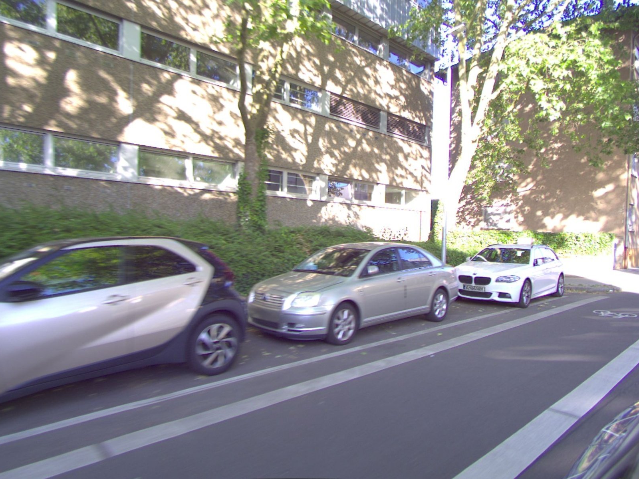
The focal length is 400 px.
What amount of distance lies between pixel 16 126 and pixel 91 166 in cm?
468

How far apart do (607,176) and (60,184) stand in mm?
25517

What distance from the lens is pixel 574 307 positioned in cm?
997

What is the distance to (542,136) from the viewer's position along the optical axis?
24462 mm

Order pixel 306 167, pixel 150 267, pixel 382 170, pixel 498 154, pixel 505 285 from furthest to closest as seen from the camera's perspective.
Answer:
1. pixel 498 154
2. pixel 382 170
3. pixel 306 167
4. pixel 505 285
5. pixel 150 267

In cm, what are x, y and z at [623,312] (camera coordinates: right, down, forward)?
(666, 155, 914)

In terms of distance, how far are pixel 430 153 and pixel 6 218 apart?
2182 centimetres

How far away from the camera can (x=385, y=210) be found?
21430mm

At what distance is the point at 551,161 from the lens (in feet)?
79.0

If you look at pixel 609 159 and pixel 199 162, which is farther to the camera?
pixel 609 159

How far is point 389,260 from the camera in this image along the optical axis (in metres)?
7.17

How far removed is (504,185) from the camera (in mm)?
26067

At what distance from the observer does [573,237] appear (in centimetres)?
1873

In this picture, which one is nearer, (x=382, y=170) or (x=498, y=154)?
(x=382, y=170)

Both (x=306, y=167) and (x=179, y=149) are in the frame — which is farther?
(x=306, y=167)

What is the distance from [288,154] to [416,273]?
10.9 meters

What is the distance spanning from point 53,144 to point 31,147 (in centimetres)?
288

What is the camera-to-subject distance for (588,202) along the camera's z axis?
2280cm

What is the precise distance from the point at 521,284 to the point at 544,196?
17758mm

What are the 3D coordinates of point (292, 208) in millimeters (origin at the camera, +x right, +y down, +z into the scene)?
(-1176, -1298, 17018)

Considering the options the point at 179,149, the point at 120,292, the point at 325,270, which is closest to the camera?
the point at 120,292

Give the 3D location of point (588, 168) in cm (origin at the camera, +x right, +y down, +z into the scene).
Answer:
(1483, -378, 2278)

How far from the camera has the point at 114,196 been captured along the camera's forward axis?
12.0 m
